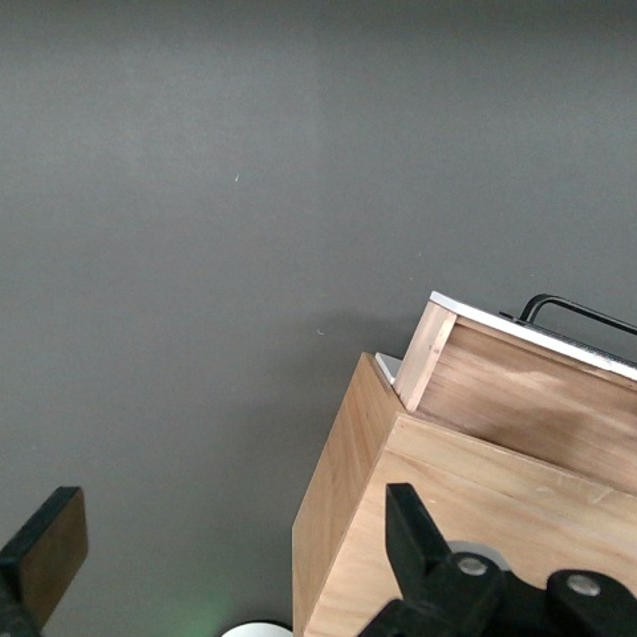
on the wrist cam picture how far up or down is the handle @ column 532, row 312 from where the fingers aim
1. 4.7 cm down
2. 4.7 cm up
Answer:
2
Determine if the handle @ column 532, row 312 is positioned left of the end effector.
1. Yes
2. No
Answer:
2
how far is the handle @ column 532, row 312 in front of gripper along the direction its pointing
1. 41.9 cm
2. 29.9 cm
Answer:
2
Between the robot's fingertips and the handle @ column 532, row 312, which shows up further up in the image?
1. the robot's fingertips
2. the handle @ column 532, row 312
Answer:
2
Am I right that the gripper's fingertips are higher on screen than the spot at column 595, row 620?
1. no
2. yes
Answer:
2
